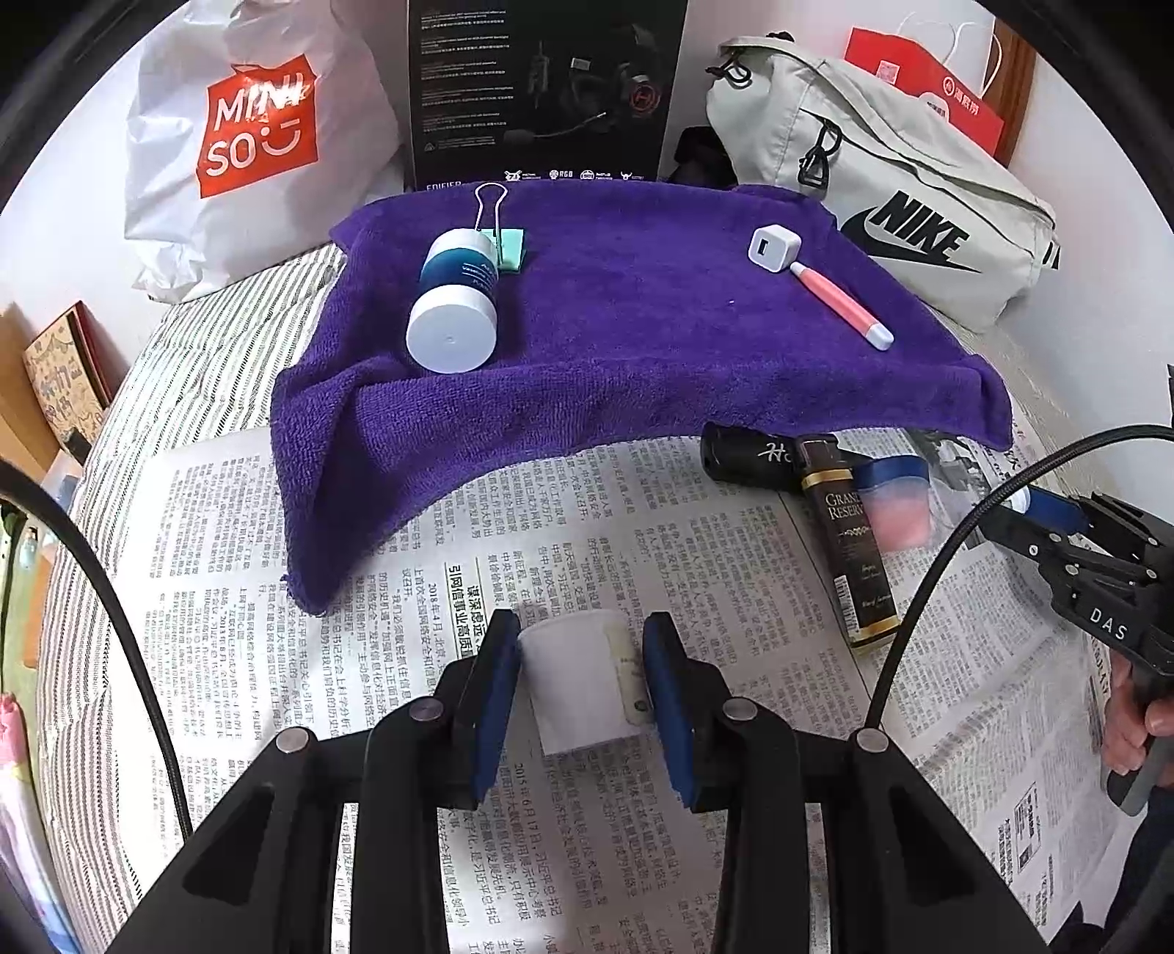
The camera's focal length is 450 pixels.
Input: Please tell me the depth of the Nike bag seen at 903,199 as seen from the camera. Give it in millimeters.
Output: approximately 226mm
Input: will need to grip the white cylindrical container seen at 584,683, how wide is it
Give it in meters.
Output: approximately 0.028m
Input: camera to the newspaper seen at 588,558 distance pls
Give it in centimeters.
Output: approximately 14.1cm
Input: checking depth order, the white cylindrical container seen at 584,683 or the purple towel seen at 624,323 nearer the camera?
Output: the white cylindrical container
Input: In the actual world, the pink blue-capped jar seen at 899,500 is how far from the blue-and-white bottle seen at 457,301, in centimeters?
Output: approximately 18.1cm
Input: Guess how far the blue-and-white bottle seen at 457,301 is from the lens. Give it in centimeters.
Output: approximately 15.0cm
